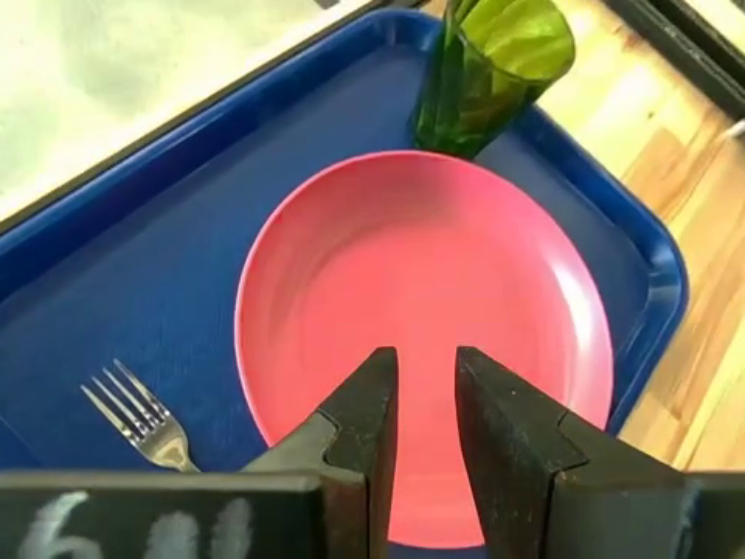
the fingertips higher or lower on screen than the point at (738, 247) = Lower.
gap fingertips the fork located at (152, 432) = 23.0 centimeters.
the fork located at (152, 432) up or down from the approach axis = Down.
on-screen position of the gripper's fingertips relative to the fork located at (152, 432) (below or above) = Above.
